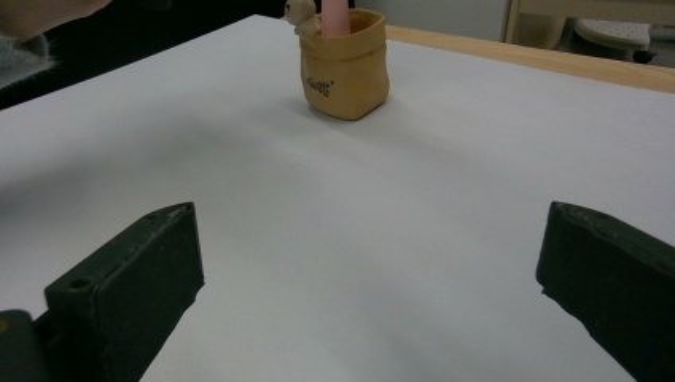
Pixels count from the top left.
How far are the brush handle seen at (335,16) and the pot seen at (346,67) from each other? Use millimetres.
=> about 44 millimetres
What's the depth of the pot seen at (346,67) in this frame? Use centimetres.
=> about 28.6 centimetres
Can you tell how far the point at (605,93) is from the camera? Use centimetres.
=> about 29.4 centimetres
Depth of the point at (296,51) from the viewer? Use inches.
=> about 18.8 inches
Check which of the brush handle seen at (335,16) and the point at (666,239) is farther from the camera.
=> the brush handle seen at (335,16)
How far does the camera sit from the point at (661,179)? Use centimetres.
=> about 21.3 centimetres
